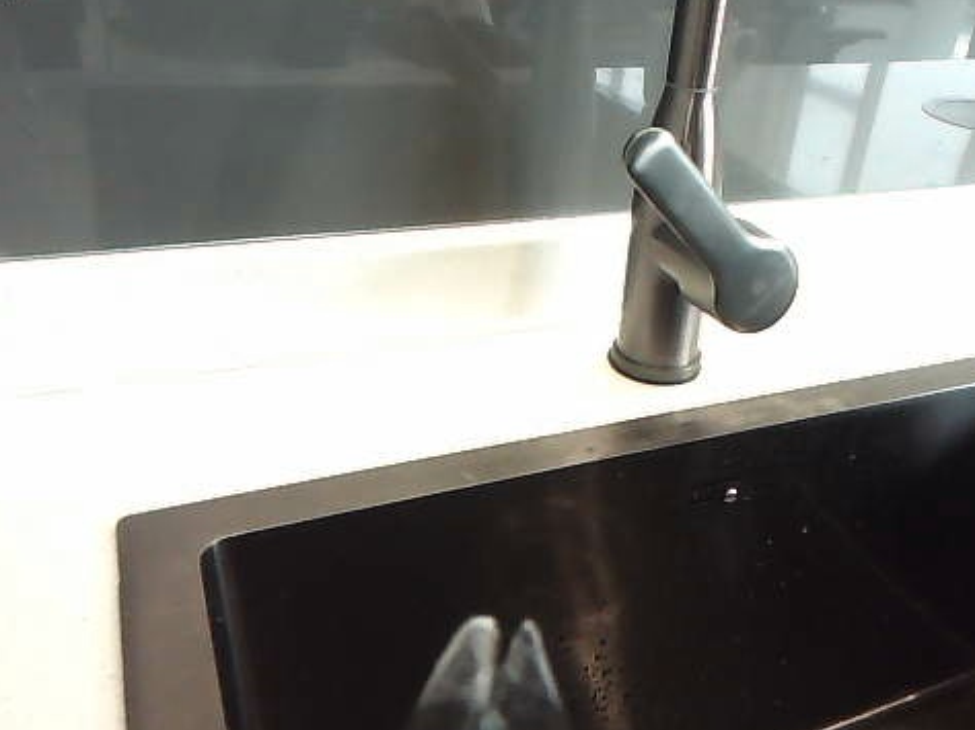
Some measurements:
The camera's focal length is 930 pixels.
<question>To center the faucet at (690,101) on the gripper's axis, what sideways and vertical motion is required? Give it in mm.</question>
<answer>Move the gripper 49 millimeters right and 48 millimeters down.</answer>
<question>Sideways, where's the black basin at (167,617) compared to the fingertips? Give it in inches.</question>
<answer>Just about 4.8 inches left.</answer>
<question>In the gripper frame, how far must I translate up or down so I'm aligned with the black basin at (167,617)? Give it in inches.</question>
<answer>Move 5.9 inches down.</answer>
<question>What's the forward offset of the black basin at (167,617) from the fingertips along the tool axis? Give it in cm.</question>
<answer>Approx. 13.7 centimeters.</answer>
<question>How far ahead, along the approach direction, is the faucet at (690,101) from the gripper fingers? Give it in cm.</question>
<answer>Around 33.5 centimeters to go.</answer>
